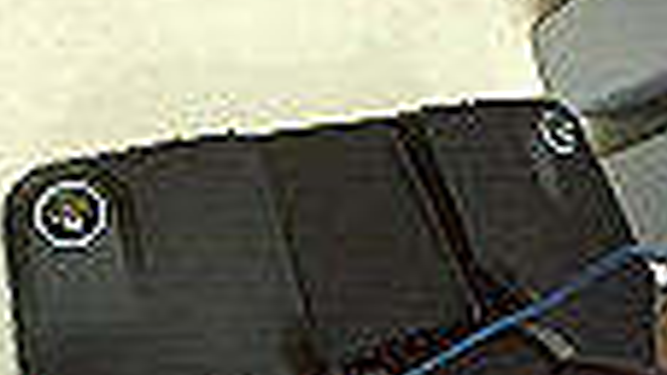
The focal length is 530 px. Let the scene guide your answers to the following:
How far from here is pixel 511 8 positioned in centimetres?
108.1

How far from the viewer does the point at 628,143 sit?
1055mm

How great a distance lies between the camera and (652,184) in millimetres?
913

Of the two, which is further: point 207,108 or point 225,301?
point 207,108

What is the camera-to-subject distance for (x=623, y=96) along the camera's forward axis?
0.97 metres

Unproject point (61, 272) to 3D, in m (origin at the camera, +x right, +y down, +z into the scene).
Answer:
(-0.218, 0.068, 0.420)

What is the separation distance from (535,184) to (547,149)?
0.169 feet

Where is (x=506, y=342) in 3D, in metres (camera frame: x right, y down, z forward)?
(0.142, 0.128, 0.444)

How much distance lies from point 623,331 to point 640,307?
4.3 centimetres

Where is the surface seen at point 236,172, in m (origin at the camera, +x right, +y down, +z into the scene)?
(-0.090, -0.014, 0.493)

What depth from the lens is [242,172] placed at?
1.623 feet

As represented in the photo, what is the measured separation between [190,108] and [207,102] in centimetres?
2.9

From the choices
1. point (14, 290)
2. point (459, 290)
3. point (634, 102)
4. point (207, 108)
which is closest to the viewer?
point (14, 290)

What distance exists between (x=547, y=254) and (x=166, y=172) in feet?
1.32

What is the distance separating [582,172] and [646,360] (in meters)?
0.22

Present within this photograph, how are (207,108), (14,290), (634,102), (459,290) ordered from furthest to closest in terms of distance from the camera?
(634,102)
(207,108)
(459,290)
(14,290)

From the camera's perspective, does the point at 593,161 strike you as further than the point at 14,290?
Yes

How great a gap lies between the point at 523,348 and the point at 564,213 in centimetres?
22.6

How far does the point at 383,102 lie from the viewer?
920 mm

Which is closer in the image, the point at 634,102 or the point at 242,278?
the point at 242,278

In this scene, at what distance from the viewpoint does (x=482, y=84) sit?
100.7 centimetres

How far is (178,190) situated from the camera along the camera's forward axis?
1.547 ft

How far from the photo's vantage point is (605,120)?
1.05 m
